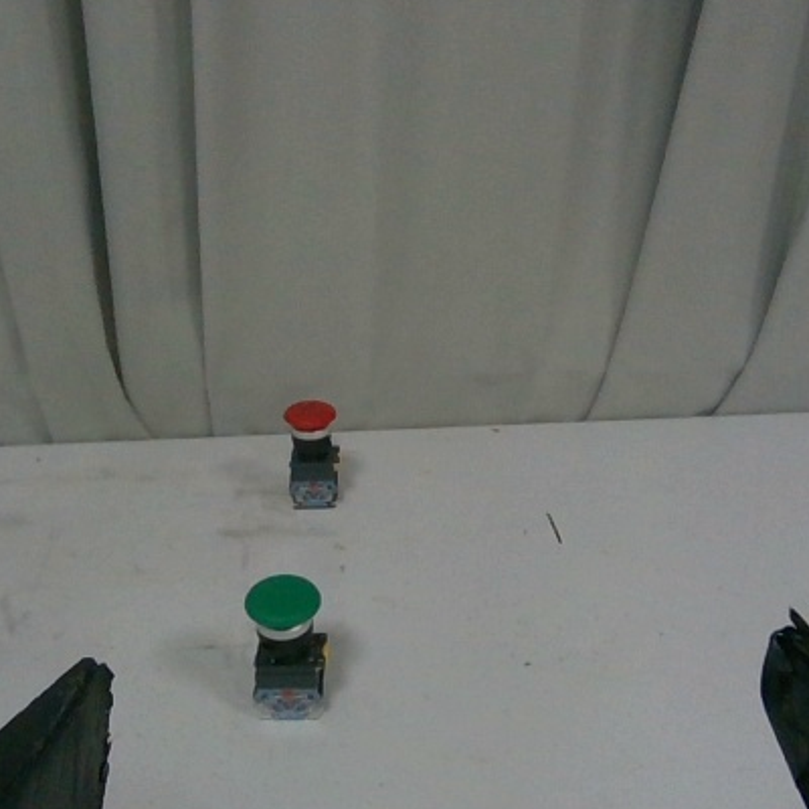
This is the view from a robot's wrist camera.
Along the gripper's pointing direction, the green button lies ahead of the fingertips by 24.2cm.
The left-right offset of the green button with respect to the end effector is 3.9cm left.
